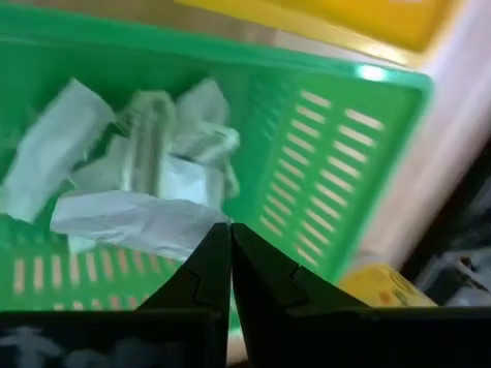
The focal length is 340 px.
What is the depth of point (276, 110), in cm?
16.0
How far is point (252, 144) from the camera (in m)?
0.17
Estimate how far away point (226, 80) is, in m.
0.14
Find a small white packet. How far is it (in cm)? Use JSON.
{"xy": [77, 117], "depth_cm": 12.2}
